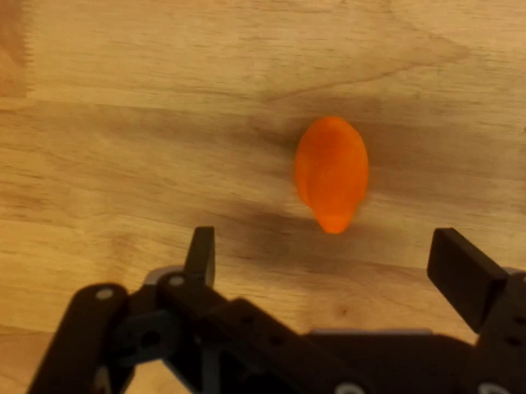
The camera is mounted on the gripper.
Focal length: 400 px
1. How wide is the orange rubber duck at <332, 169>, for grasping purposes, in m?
0.034m.
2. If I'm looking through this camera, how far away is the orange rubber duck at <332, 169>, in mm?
178mm.
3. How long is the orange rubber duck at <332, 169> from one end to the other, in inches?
2.2in.
